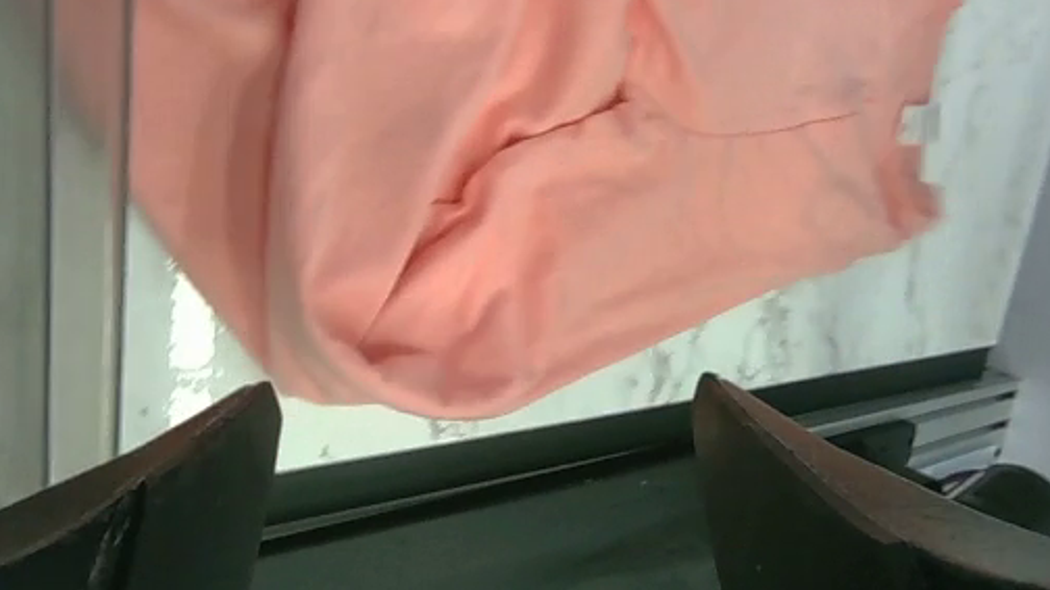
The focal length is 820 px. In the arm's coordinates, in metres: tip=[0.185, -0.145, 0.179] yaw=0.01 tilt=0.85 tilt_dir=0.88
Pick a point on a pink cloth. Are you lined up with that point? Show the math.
Pink cloth: pixel (513, 84)
Where the gripper would land if lowered straight down: (200, 254)
Offset right in the picture ≈ 0.131 m
Offset up in the picture ≈ 0.056 m
Picture right, in the arm's axes = (cos(yaw), sin(yaw)) = (cos(0.01), sin(0.01)) = (1.000, 0.010)
Picture up, in the arm's axes = (-sin(yaw), cos(yaw)) = (-0.010, 1.000)
Move = offset right * picture right + offset up * picture up = 0.131 * (1.000, 0.010) + 0.056 * (-0.010, 1.000) = (0.130, 0.057) m
New position = tip + move = (0.185, -0.145) + (0.130, 0.057) = (0.315, -0.088) m
Length of the move = sqrt(0.130^2 + 0.057^2) = 0.142 m
Lined up (within 0.02 m)? 0.142 >= 0.02, so no
